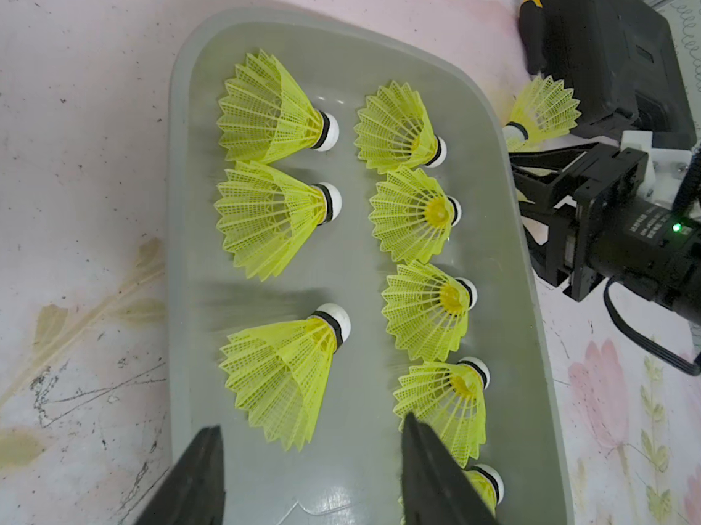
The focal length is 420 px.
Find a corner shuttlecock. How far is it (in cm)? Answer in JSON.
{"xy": [394, 134], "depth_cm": 31.3}
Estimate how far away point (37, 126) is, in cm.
21.9
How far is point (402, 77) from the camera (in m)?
0.304
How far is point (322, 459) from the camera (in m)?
0.259
